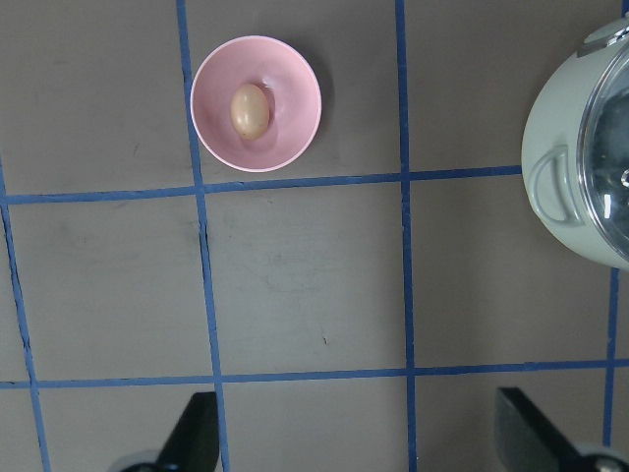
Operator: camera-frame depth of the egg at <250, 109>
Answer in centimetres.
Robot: Somewhere near 49.3 centimetres.
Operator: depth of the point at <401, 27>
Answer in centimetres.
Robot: Somewhere near 49.6 centimetres.
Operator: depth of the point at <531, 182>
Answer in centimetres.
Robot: Somewhere near 40.0 centimetres.
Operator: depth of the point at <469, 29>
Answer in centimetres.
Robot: Somewhere near 49.3 centimetres.
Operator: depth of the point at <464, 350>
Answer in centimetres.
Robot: Somewhere near 54.9 centimetres.
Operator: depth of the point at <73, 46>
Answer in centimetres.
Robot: Somewhere near 51.3 centimetres.
